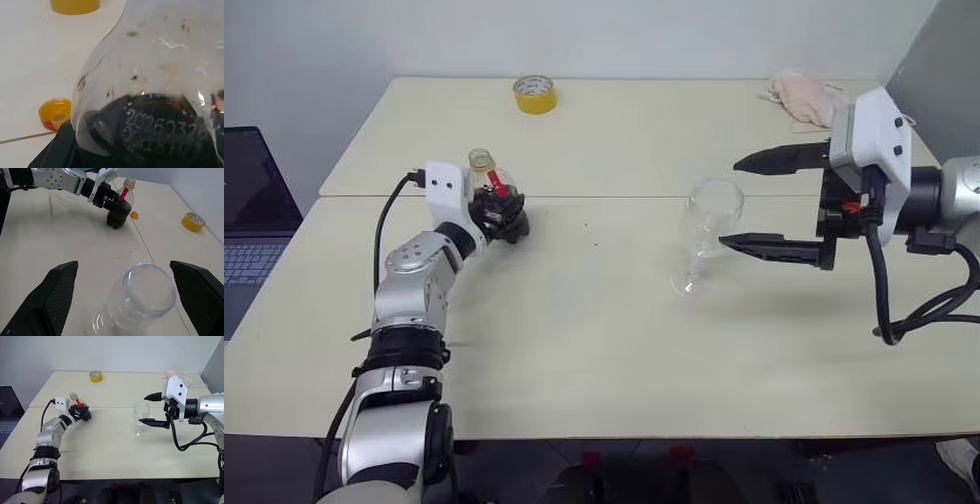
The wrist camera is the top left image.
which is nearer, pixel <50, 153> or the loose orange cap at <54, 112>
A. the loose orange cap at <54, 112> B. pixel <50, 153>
B. pixel <50, 153>
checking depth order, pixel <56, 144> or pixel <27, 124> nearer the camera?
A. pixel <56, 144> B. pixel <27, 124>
A. pixel <56, 144>
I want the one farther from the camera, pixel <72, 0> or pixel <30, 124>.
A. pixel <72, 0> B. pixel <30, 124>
A. pixel <72, 0>
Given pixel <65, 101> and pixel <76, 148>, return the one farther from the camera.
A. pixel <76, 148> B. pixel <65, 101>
B. pixel <65, 101>
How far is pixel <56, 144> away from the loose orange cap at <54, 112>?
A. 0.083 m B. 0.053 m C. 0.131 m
C. 0.131 m
